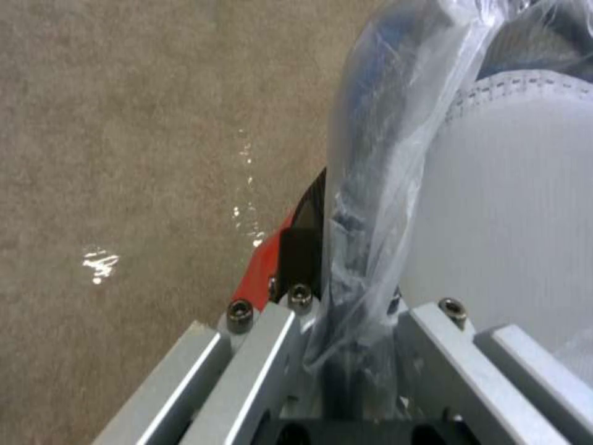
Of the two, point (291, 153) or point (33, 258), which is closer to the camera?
point (33, 258)

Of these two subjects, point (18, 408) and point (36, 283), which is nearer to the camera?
point (18, 408)

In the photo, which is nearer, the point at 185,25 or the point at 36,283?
the point at 36,283

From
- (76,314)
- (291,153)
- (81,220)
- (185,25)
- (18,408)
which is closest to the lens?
(18,408)

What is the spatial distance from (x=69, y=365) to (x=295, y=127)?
0.42m

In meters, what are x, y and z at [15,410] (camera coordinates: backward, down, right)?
(-0.304, 0.145, -0.282)

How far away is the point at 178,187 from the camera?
0.45 metres

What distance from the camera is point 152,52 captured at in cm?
54.3

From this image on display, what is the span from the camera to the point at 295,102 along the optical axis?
0.58 m

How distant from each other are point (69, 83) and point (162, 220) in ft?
0.79

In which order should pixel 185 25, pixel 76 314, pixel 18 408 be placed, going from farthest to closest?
1. pixel 185 25
2. pixel 76 314
3. pixel 18 408

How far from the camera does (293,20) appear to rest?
2.238 ft

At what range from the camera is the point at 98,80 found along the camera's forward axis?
49.0 cm

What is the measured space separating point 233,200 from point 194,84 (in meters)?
0.19

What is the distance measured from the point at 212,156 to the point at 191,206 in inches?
3.02

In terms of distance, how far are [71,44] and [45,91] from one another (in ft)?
0.29

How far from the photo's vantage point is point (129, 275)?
0.38 metres

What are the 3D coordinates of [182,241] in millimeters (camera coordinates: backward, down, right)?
(-416, 21, -154)

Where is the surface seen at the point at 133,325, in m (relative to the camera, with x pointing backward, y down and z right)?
(-0.360, 0.094, -0.193)

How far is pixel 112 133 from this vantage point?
45.7cm

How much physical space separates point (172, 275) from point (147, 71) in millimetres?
295

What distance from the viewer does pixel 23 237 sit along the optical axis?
369 millimetres

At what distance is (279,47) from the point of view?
63.3 centimetres
